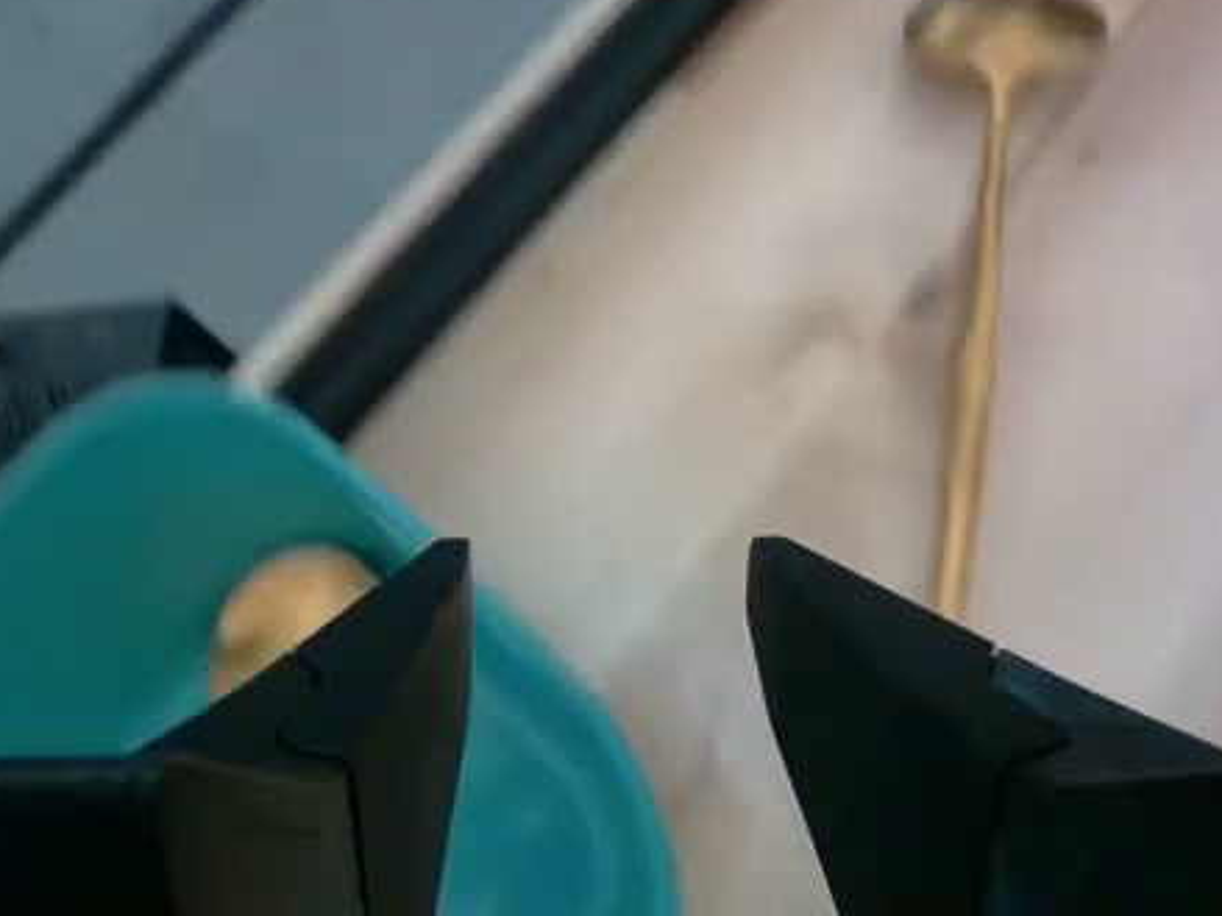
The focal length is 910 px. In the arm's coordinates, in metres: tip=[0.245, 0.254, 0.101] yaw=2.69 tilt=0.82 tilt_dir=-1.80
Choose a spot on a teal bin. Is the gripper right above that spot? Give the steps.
Teal bin: pixel (48, 622)
Spot straight below the gripper: (685, 705)
Gap right in the picture ≈ -0.128 m
Gap up in the picture ≈ 0.014 m
Picture right, in the arm's axes = (cos(yaw), sin(yaw)) = (cos(2.69), sin(2.69)) = (-0.900, 0.436)
Picture up, in the arm's axes = (-sin(yaw), cos(yaw)) = (-0.436, -0.900)
Move = gap right · picture right + gap up · picture up = -0.128 · (-0.900, 0.436) + 0.014 · (-0.436, -0.900) = (0.109, -0.068) m
Target = tip + move = (0.245, 0.254) + (0.109, -0.068) = (0.354, 0.186) m
Length of the move = √(0.109² + (-0.068)²) = 0.128 m
Lined up (within 0.02 m)? 0.128 ≥ 0.02, so no
